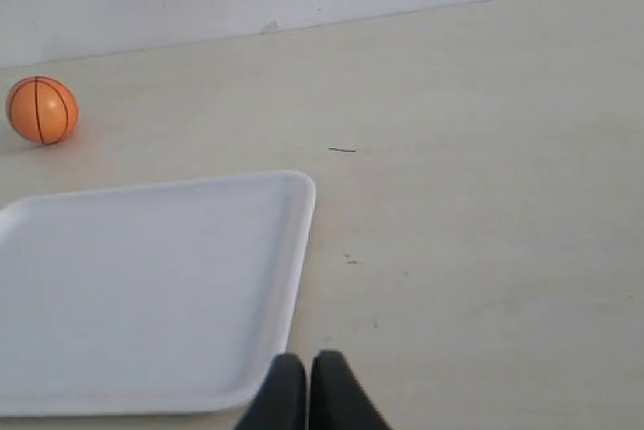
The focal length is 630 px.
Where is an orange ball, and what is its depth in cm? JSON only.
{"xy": [43, 108], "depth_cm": 54.1}
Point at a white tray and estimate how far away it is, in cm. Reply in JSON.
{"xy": [127, 300], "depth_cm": 39.8}
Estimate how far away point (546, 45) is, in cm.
51.3
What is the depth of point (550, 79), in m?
0.475
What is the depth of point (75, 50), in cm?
73.4
